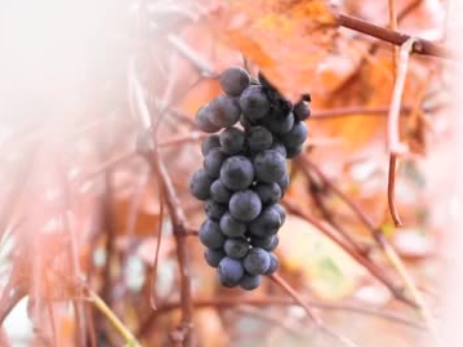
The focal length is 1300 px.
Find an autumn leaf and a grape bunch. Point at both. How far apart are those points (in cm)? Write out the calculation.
Autumn leaf: pixel (279, 29), depth ≈ 81.1 cm
Grape bunch: pixel (245, 176), depth ≈ 80.7 cm
Offset across the image ≈ 9.4 cm
Depth offset = 81.1 − 80.7 = 0.4 cm
Distance = √(offset across the image² + depth offset²) = √(9.4² + 0.4²) = 9.4 cm
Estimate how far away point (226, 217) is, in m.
0.827
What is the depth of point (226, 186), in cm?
82.2
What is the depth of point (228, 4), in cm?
83.3
